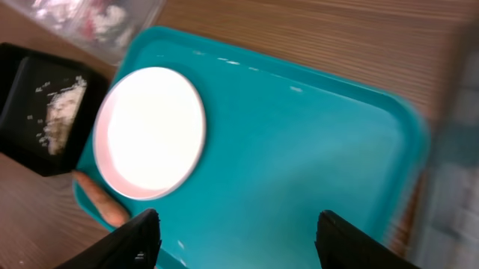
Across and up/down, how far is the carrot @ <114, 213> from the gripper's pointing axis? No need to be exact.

17cm to the left / 17cm down

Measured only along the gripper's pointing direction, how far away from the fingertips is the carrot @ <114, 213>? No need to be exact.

18cm

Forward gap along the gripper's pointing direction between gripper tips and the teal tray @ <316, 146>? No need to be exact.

18cm

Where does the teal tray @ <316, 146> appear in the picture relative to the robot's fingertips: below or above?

Above

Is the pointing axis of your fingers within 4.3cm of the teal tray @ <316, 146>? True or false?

False

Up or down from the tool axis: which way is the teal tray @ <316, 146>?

Down

